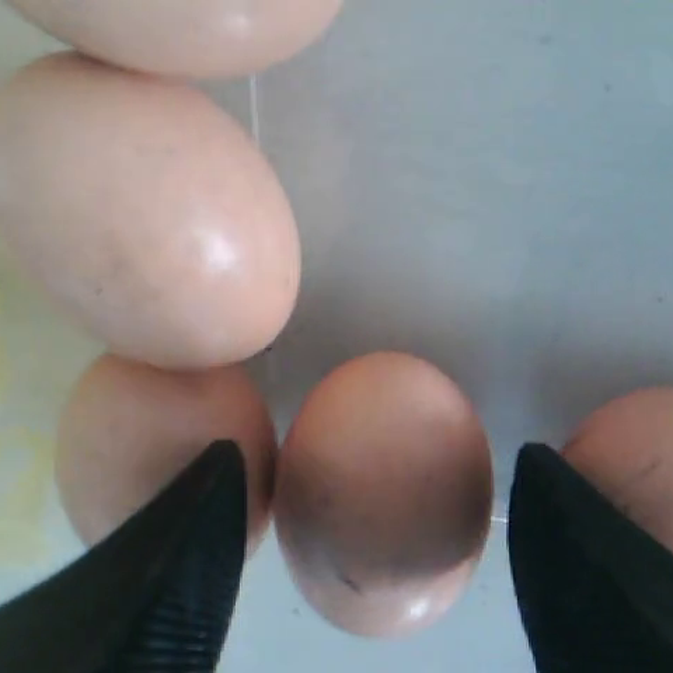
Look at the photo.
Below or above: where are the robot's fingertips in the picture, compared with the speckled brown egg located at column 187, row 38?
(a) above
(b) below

(b)

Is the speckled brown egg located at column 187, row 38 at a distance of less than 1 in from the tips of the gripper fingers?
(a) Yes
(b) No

(b)

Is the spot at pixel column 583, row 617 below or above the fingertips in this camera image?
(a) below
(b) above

(a)

